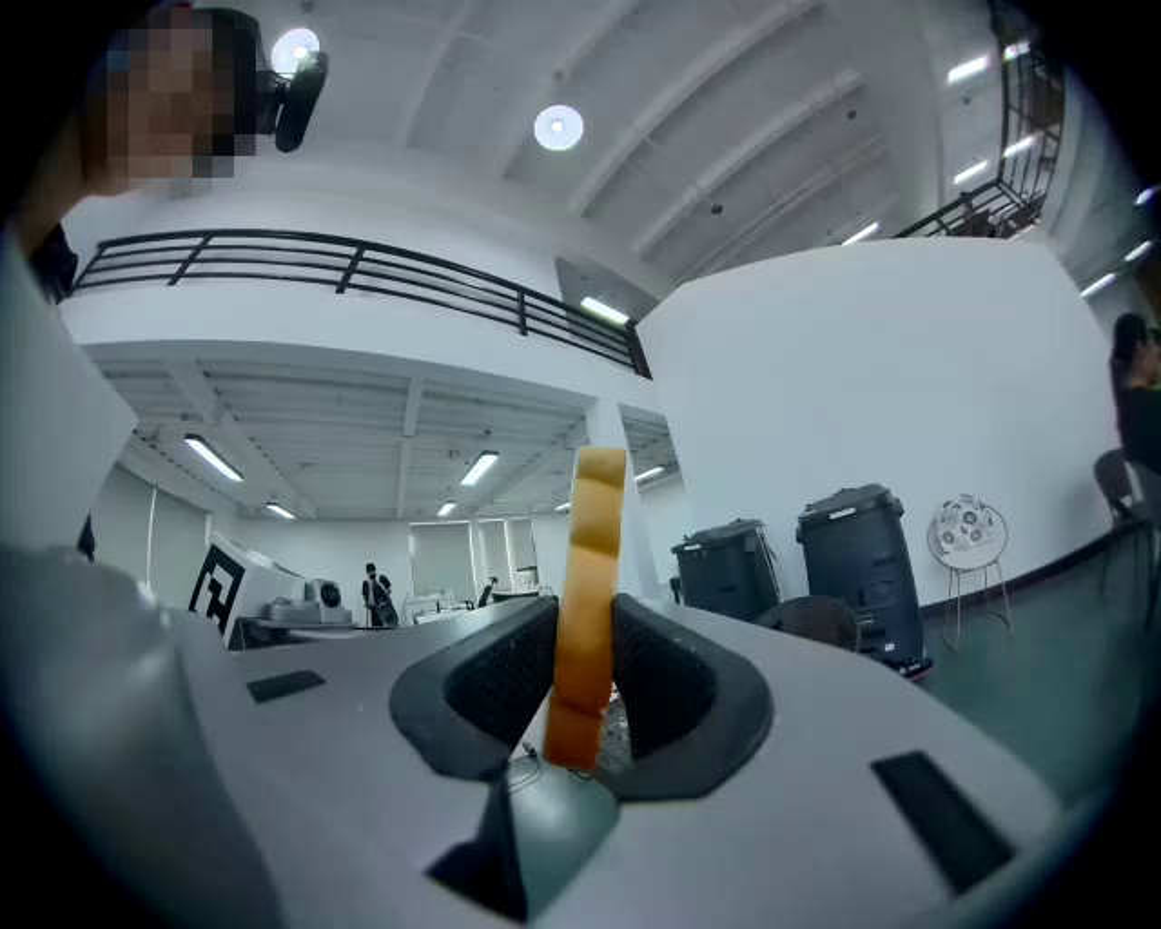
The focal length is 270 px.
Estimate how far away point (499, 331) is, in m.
1.927
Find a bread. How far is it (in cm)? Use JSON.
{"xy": [590, 583], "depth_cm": 10.3}
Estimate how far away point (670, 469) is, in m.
5.299
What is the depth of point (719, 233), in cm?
424.4
